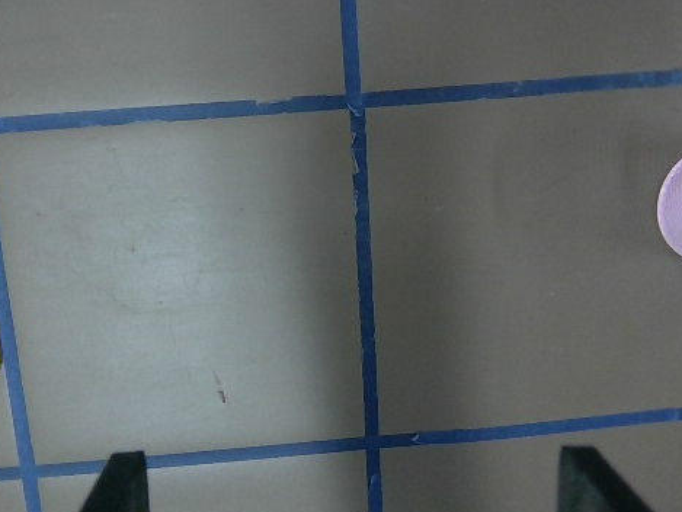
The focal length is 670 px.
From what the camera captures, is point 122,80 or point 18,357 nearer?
point 122,80

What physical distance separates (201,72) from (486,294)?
241mm

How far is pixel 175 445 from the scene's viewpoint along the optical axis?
473 millimetres

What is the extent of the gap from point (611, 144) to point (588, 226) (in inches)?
2.20

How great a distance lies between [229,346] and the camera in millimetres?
459

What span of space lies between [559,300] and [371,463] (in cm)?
17.5

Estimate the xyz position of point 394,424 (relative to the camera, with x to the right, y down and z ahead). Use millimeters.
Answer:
(38, 119, 487)

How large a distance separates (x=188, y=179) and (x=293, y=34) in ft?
0.372

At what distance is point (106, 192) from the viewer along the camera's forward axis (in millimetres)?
424

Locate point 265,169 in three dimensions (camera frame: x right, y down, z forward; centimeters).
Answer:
(-4.9, -5.6, 43.2)

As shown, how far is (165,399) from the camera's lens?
463 mm

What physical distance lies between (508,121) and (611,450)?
254mm

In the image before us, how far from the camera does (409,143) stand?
0.439m

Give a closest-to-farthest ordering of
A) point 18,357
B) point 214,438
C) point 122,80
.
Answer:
point 122,80 < point 18,357 < point 214,438

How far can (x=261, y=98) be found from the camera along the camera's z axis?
421 millimetres

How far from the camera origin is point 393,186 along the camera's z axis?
44.5cm

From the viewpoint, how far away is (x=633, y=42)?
17.31 inches

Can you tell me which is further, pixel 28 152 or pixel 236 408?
pixel 236 408

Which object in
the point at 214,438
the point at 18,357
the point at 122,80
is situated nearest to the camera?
the point at 122,80

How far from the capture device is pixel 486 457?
0.502 meters

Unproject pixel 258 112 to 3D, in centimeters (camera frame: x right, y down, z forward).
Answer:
(-5.3, -9.1, 42.3)

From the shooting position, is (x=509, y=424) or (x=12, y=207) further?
(x=509, y=424)

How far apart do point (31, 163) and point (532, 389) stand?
373 millimetres
